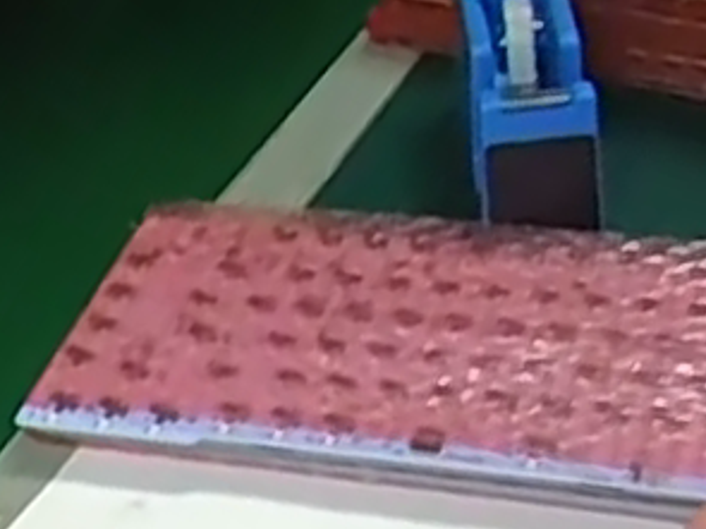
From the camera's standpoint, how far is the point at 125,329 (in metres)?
0.576

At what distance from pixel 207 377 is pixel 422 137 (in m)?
0.212

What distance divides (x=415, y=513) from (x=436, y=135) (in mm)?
249

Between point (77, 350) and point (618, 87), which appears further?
point (618, 87)

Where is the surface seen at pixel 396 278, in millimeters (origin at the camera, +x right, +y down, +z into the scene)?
(16, 5, 574)

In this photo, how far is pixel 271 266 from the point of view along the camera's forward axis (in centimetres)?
58.9

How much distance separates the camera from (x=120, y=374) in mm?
553

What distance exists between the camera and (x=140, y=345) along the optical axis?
1.852ft

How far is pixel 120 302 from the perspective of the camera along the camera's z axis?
0.588 m

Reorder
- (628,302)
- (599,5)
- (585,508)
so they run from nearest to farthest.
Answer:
(585,508) → (628,302) → (599,5)

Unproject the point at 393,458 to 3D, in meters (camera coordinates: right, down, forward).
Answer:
(0.014, 0.064, 0.507)

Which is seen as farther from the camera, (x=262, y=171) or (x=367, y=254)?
(x=262, y=171)

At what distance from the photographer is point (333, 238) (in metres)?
0.598

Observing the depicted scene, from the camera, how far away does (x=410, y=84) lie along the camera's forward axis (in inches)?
28.37

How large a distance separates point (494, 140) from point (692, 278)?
9.0 cm

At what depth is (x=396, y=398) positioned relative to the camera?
52.2cm

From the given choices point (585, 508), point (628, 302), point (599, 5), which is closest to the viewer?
point (585, 508)

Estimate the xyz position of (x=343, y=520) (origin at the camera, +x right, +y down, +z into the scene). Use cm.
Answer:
(-0.3, 8.6, 51.8)

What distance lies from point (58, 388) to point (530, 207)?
0.626ft

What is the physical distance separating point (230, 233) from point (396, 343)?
103 mm

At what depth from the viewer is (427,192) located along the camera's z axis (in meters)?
0.711

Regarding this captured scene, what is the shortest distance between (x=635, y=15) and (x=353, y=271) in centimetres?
20.3

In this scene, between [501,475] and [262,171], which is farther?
[262,171]
